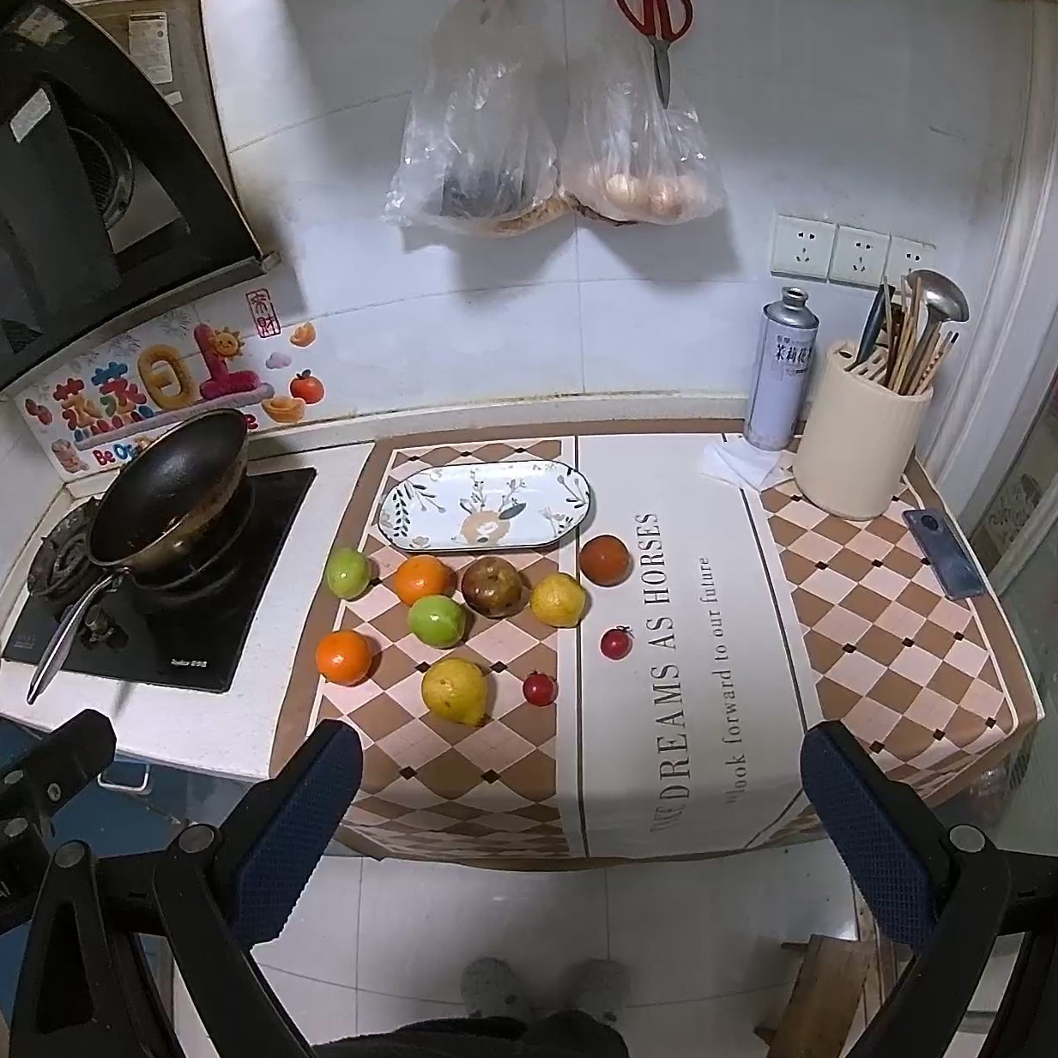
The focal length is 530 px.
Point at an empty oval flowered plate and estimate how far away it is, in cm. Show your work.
Location: (486, 507)
Edge pixels: (377, 513), (593, 499)
Span in pixels = sqrt((593 - 377)^2 + (513 - 499)^2) = 216 px
True span ≈ 28.3 cm
Depth = focal length * true span / span in pixels = 530 * 28.3 / 216 = 69.4 cm
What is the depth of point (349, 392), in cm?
74.7
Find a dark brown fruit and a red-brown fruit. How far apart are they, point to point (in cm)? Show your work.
Dark brown fruit: pixel (491, 584), depth ≈ 54.3 cm
Red-brown fruit: pixel (604, 559), depth ≈ 57.3 cm
Offset in the image plane ≈ 12.1 cm
Depth offset = 57.3 - 54.3 = 3.0 cm
Distance = sqrt(offset in the image plane^2 + depth offset^2) = sqrt(12.1^2 + 3.0^2) = 12.5 cm
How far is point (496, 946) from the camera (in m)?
0.945
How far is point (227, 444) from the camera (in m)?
0.650
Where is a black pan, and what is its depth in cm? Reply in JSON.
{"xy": [169, 492], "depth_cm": 65.3}
